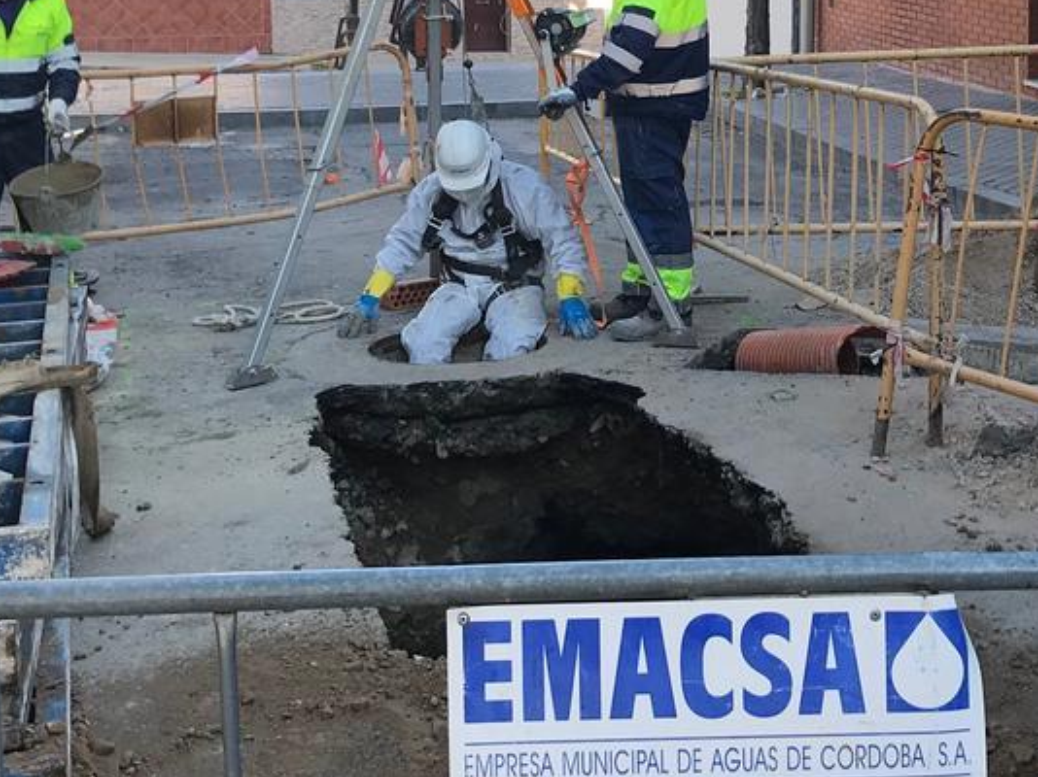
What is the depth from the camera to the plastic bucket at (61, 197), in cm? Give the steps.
Edge pixels: (7, 194), (101, 194)
Real size parallel to the image plane ≈ 36.8 cm
Size in the image = 101 − 7 = 94 px
Focal length ≈ 1710 px
Distance = focal length × real size / size in the image = 1710 × 36.8 / 94 = 669.4 cm
